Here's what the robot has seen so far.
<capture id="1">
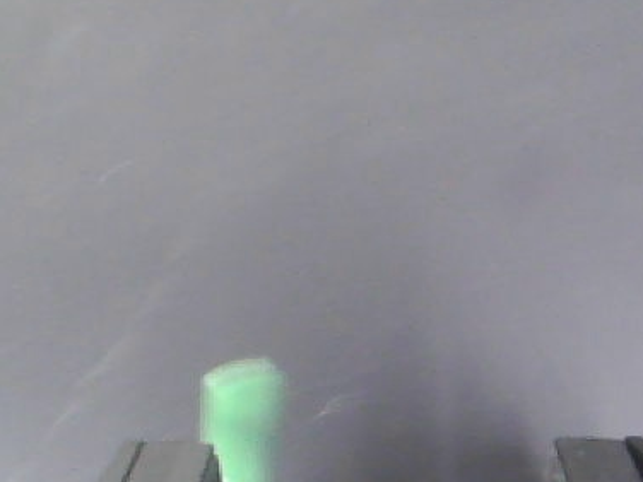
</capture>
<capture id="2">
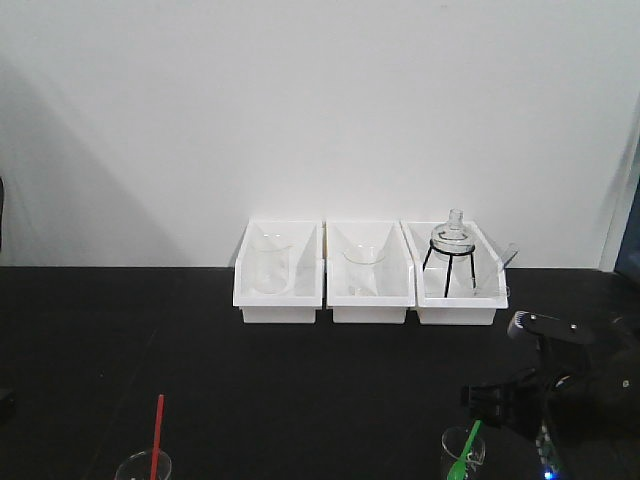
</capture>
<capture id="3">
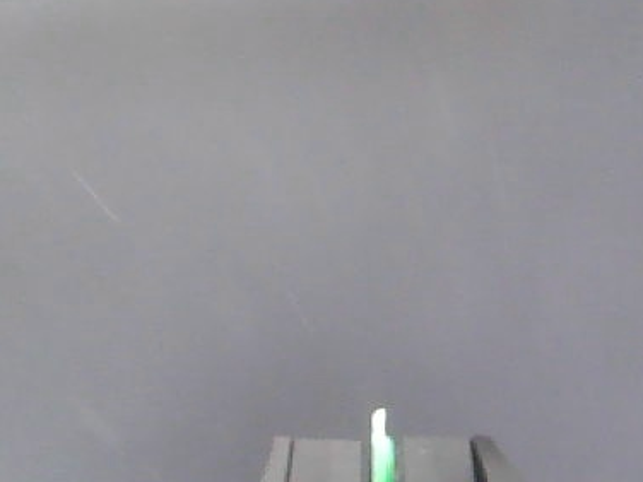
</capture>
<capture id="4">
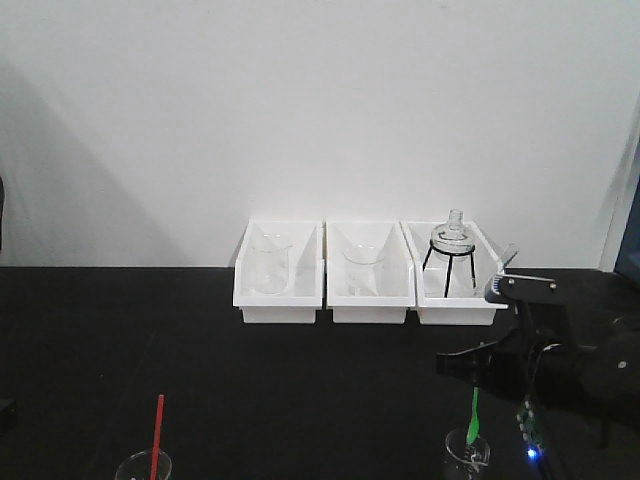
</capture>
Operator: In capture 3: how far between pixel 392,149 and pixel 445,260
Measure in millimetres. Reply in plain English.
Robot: Somewhere around 59 mm.
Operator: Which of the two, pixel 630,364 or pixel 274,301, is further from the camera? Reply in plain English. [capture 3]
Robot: Probably pixel 274,301.
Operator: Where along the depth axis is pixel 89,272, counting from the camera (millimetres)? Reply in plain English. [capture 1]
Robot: It's about 254 mm away.
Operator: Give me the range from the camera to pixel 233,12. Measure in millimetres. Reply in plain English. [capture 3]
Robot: The camera is 409 mm from pixel 233,12.
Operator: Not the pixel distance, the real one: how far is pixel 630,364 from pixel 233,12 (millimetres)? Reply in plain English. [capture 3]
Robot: Approximately 247 mm.
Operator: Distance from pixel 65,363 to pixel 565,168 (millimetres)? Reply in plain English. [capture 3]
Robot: Somewhere around 205 mm.
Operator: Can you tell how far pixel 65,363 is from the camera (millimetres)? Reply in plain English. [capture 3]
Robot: Depth: 331 mm.
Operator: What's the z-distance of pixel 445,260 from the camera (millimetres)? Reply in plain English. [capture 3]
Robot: 311 mm from the camera.
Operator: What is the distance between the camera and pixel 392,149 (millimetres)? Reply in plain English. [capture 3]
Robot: 345 mm.
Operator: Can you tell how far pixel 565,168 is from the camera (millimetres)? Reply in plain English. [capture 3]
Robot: Around 319 mm.
